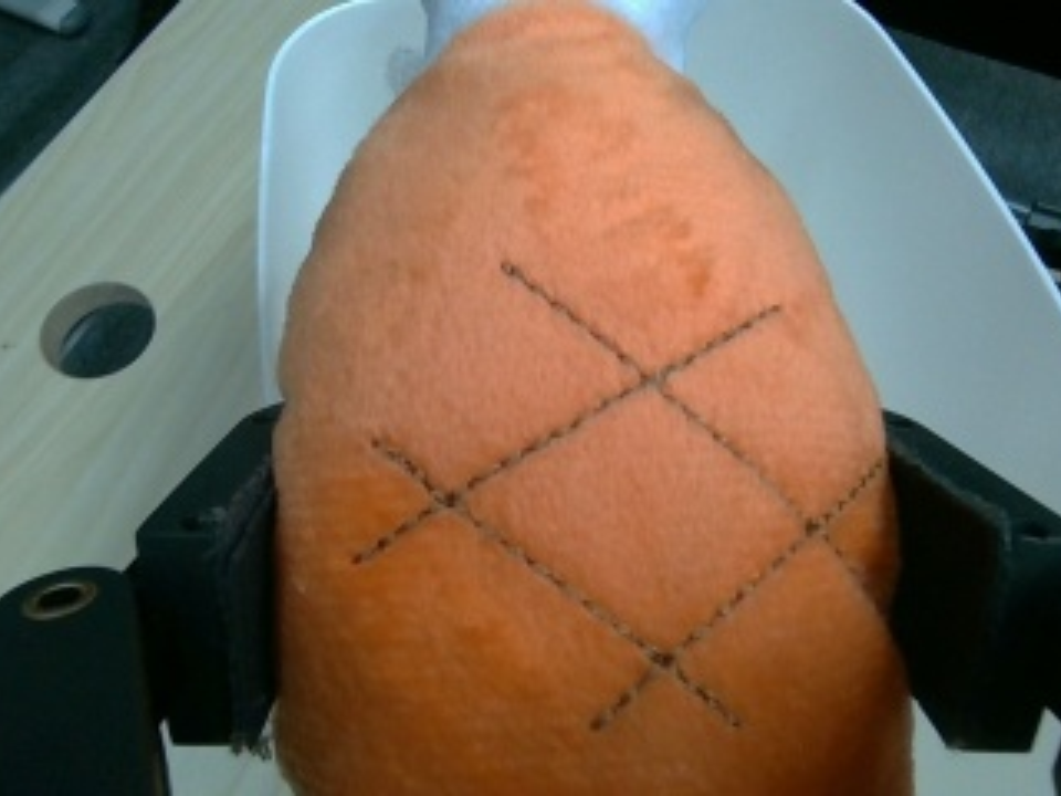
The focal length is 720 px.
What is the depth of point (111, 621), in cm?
6.1
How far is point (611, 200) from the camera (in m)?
0.070
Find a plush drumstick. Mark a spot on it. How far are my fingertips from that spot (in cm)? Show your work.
Where the fingertips would meet: at (572, 439), depth ≈ 11.2 cm
Plush drumstick: at (588, 535), depth ≈ 6.5 cm
Forward = object depth − fingertip depth = 6.5 − 11.2 = -4.7 cm
Right of the fingertips ≈ -0.3 cm
Down from the fingertips ≈ 0.6 cm
Total distance = √(forward² + right² + down²) = √((-4.7)² + (-0.3)² + 0.6²) = 4.7 cm
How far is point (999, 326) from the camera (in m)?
0.196
